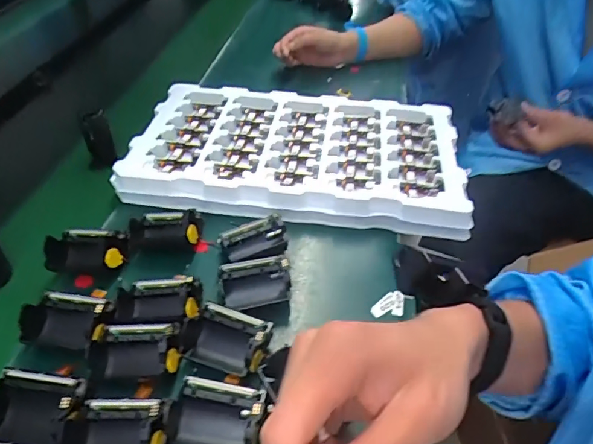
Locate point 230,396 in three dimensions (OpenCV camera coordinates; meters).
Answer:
(-0.053, 0.141, 0.361)

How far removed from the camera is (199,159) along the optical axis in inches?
22.62

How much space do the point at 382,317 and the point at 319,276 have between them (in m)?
0.08

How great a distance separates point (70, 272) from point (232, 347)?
19.4 centimetres

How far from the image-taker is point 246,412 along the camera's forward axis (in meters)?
0.36

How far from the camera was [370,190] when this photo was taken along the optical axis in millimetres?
534

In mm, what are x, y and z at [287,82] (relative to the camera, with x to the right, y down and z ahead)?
(-18, -272, 877)

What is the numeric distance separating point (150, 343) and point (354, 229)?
0.26m

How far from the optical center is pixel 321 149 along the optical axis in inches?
23.47

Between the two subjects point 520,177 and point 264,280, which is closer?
point 264,280

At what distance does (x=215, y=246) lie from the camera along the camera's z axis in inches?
20.16

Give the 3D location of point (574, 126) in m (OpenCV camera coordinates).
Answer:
(0.426, -0.147, 0.689)

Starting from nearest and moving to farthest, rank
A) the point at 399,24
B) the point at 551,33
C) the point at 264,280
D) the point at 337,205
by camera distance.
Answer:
the point at 264,280
the point at 337,205
the point at 551,33
the point at 399,24

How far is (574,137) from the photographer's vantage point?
696 millimetres

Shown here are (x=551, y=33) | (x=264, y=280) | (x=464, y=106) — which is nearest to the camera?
(x=264, y=280)

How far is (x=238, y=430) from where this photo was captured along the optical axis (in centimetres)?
35.2

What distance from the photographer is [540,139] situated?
2.238 feet

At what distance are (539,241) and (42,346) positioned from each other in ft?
2.75

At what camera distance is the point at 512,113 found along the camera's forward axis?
67.8 centimetres

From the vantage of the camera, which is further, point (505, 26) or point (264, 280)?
point (505, 26)

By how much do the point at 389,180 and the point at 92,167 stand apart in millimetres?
426

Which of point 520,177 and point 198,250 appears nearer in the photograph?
point 198,250

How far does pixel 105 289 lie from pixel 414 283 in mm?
325
